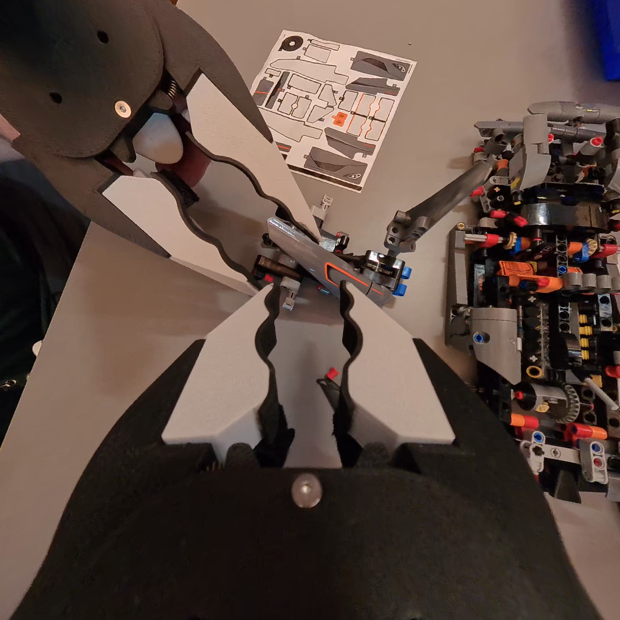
(1) The spot at pixel [348, 166] is how far from the spot at pixel [423, 346]? Measure in inches. No need to be exact.
Solution: about 8 inches
(2) The spot at pixel [11, 492] to the spot at pixel [491, 419], how far? Measure in inches. No need to be exact.
Solution: about 13 inches
(3) please estimate depth for the spot at pixel [249, 266]
Measure in inches. No need to be exact.
Solution: about 9 inches
